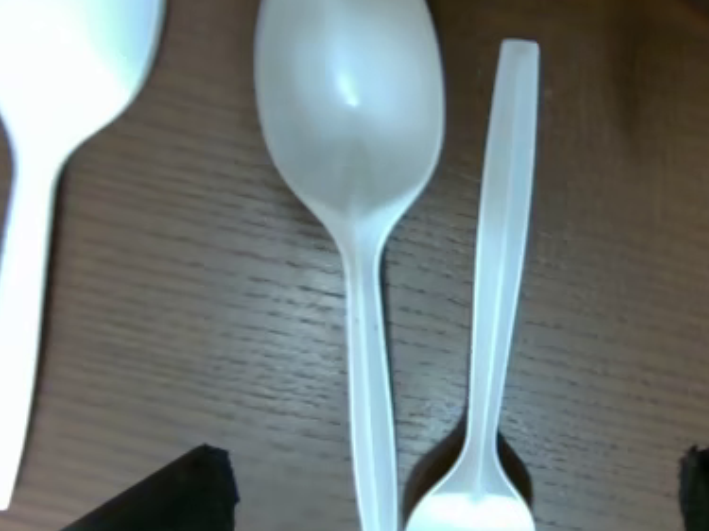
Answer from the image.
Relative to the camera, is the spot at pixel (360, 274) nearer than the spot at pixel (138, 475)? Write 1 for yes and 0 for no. 1
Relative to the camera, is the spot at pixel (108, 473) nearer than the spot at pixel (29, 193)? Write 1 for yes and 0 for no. 0
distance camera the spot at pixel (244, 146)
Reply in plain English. Around 14.2 cm.
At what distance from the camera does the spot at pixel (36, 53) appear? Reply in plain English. The camera is 13.9 cm from the spot at pixel (36, 53).
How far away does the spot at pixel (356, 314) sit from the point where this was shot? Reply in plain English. About 15.3 cm.
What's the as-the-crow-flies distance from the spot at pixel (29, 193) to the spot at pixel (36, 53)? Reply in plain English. That's roughly 3.2 cm.
